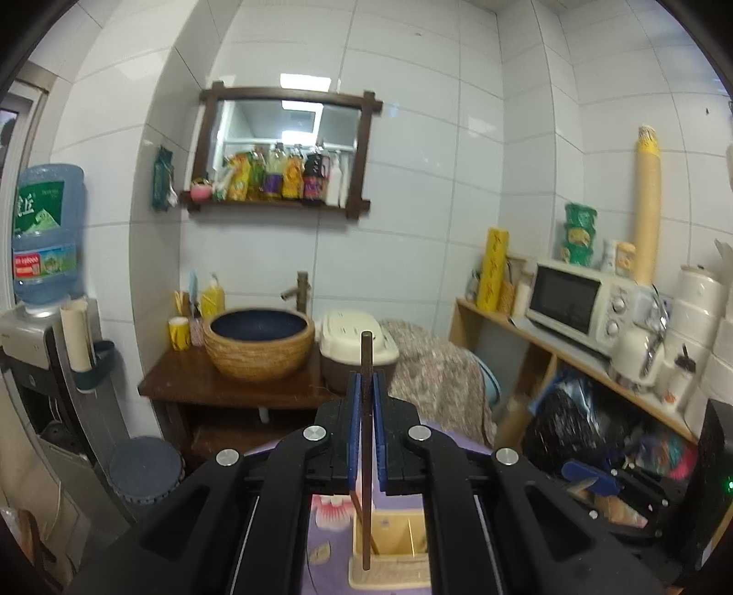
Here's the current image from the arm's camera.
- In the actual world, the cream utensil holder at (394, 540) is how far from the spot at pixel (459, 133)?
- 148.1 cm
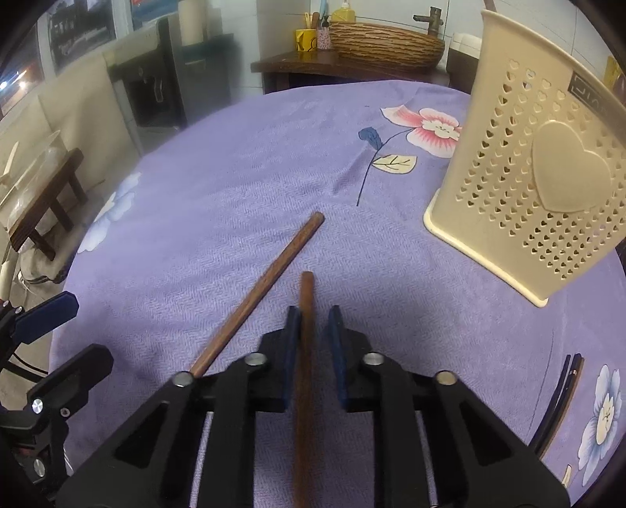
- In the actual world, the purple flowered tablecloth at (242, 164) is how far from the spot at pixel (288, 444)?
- 21.8 cm
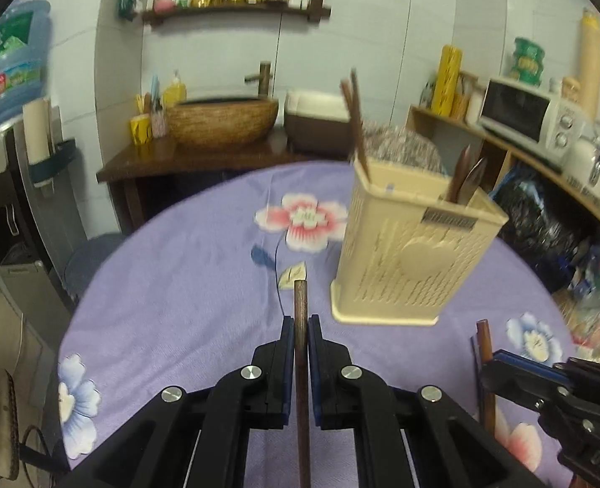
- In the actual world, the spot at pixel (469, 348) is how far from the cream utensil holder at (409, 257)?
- 16.1 cm
